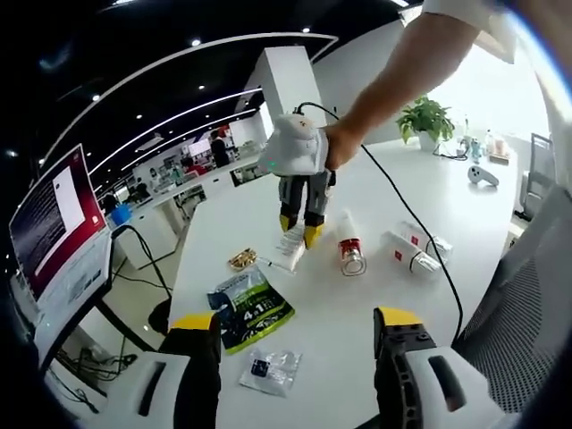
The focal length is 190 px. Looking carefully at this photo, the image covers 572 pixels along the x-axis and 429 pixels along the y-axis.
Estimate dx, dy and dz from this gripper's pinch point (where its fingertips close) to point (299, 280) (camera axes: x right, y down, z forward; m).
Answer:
(0.011, 0.039, 0.178)

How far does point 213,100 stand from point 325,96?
2891mm

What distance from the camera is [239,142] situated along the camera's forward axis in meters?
5.201

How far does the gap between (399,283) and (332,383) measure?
0.167m

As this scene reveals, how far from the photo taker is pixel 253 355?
7.72 inches

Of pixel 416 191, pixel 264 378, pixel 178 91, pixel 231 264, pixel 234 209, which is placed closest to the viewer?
pixel 264 378

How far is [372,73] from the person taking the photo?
6.599ft

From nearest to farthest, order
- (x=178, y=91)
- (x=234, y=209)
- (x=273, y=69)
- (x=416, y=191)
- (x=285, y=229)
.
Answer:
(x=285, y=229) < (x=416, y=191) < (x=234, y=209) < (x=273, y=69) < (x=178, y=91)

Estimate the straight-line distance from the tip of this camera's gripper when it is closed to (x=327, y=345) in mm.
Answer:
120

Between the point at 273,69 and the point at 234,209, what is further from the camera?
the point at 273,69

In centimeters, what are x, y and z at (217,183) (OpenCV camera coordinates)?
(-97.5, -53.3, 221.4)

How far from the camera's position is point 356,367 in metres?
0.153

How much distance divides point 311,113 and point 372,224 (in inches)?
108.71

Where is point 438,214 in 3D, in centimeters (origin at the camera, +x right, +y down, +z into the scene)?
(33.0, -2.5, 34.2)

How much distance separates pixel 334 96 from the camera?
2.877m

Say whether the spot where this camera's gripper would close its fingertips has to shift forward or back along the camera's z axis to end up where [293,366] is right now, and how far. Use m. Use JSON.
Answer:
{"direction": "forward", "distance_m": 0.049}

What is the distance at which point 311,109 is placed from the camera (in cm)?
251.6

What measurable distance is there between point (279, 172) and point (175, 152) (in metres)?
5.885

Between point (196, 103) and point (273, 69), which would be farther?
point (196, 103)

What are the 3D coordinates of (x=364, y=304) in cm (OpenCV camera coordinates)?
(9.4, 10.6, 22.7)

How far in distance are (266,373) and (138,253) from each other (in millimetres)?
2906

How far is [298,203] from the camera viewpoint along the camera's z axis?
31.3 centimetres

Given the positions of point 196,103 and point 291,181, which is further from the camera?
point 196,103

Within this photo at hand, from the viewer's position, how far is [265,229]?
495mm

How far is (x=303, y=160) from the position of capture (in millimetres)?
207

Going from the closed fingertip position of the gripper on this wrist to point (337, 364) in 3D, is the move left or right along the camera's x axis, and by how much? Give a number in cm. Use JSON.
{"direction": "right", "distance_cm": 5.0}

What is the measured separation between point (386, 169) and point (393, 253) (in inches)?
21.71
